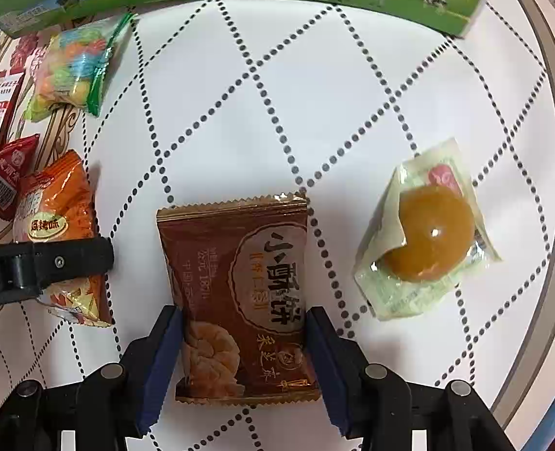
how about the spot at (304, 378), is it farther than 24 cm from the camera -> Nope.
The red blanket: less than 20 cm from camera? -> There isn't a red blanket in this view.
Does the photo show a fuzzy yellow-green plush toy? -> Nope.
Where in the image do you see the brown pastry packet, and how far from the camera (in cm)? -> (240, 291), 11 cm
